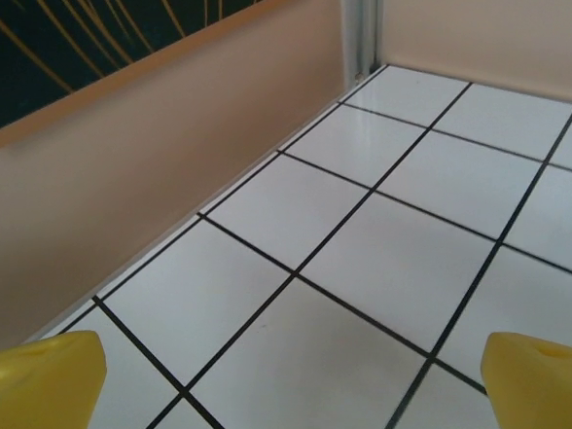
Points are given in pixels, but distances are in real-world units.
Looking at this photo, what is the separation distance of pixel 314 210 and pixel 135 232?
0.539ft

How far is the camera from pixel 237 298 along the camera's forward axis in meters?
0.259

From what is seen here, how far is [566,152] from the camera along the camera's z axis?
0.312 m

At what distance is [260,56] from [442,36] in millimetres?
214

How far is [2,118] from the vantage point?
9.44 inches

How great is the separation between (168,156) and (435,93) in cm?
27.8

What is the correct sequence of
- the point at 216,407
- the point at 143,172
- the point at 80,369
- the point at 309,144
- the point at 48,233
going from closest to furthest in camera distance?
the point at 80,369, the point at 216,407, the point at 48,233, the point at 143,172, the point at 309,144

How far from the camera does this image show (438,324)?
22.6 centimetres

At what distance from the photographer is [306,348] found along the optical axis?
0.227 meters

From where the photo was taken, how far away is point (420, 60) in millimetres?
458

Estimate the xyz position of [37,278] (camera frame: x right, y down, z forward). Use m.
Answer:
(-0.186, 0.048, 0.287)

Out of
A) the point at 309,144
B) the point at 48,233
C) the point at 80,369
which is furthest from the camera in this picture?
the point at 309,144

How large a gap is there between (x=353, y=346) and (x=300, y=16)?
33.1 centimetres

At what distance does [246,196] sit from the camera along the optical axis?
0.329 m

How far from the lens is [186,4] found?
0.305 metres

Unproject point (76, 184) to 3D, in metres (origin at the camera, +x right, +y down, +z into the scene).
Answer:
(-0.155, -0.022, 0.283)

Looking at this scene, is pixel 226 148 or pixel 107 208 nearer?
pixel 107 208

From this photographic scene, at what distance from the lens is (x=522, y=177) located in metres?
0.299

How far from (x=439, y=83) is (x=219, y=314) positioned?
0.338 m

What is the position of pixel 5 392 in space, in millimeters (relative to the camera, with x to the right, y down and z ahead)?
(-48, 30, 65)

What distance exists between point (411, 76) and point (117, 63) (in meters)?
0.312

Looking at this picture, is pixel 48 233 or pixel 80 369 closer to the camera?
pixel 80 369
